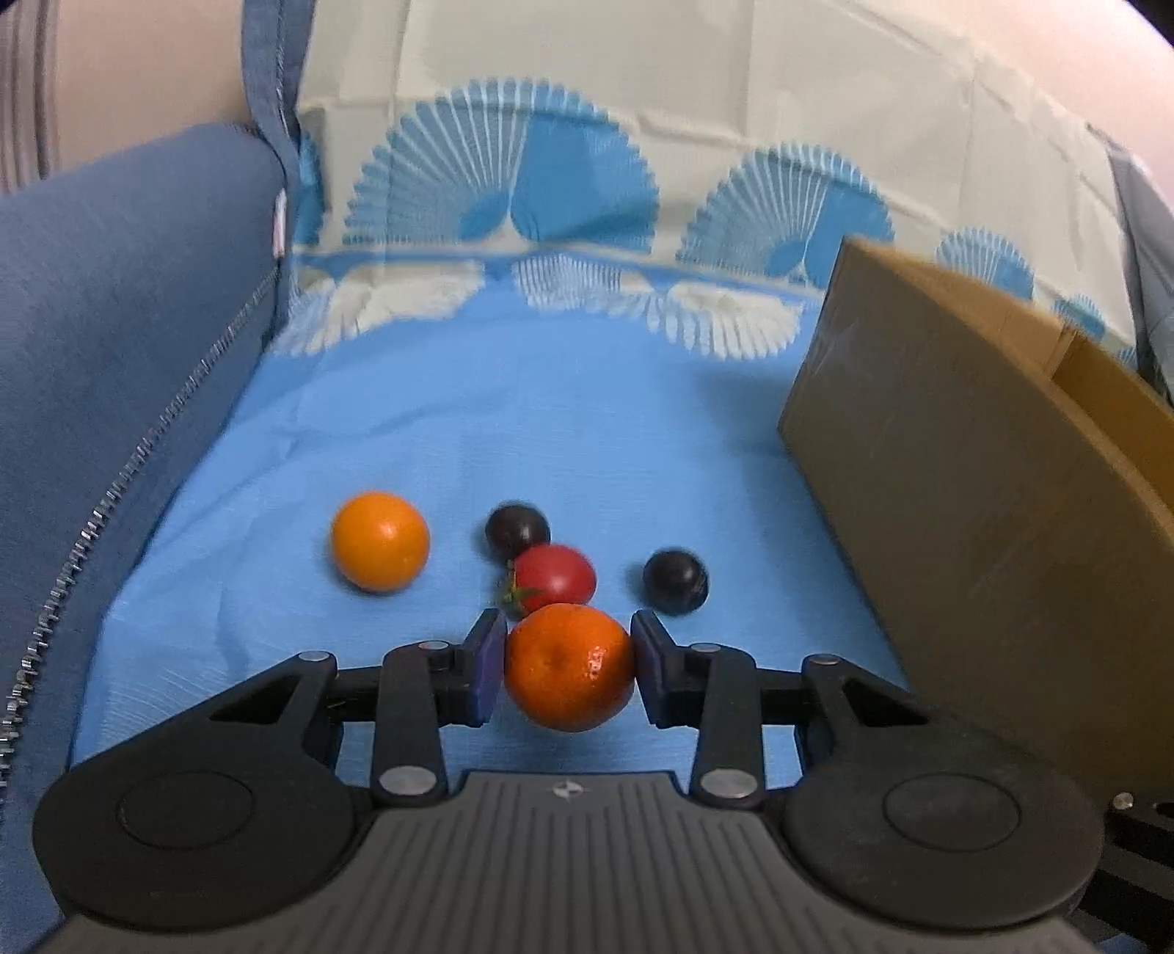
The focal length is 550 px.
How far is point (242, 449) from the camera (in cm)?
25.5
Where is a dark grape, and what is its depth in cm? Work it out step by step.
Location: (675, 580)
Edges: (675, 548), (675, 617)
Size in the image = 617 − 548 = 69 px
Real size ≈ 2.8 cm
Distance from the camera = focal length × real size / size in the image = 550 × 2.8 / 69 = 22.3 cm
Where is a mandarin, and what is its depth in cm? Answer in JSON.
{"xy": [569, 667], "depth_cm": 12.6}
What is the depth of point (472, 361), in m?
0.34
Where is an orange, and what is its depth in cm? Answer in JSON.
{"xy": [379, 542], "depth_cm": 19.0}
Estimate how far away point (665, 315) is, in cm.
41.7
